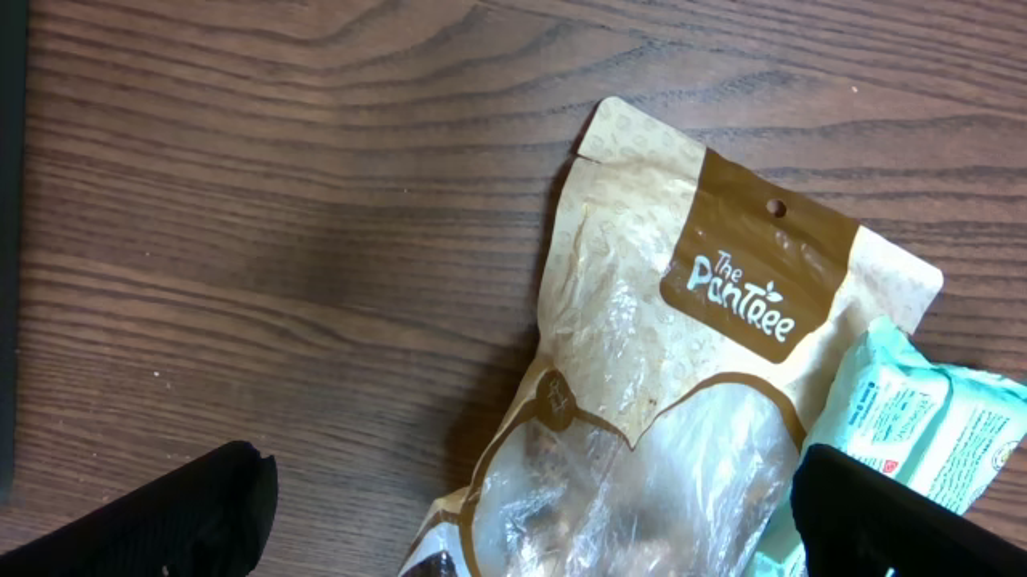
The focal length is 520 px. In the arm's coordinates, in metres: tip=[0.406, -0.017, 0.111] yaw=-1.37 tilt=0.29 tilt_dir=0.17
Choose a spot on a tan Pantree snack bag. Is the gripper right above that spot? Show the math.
Tan Pantree snack bag: pixel (718, 286)
Spot straight below the gripper: (510, 325)
Offset right in the picture ≈ 0.072 m
Offset up in the picture ≈ 0.021 m
Picture right, in the arm's axes = (cos(yaw), sin(yaw)) = (cos(-1.37), sin(-1.37)) = (0.199, -0.980)
Picture up, in the arm's axes = (-sin(yaw), cos(yaw)) = (0.980, 0.199)
Move = offset right * picture right + offset up * picture up = 0.072 * (0.199, -0.980) + 0.021 * (0.980, 0.199) = (0.035, -0.066) m
New position = tip + move = (0.406, -0.017) + (0.035, -0.066) = (0.441, -0.083) m
Length of the move = sqrt(0.035^2 + (-0.066)^2) = 0.075 m
Lined up (within 0.02 m)? 0.075 >= 0.02, so no
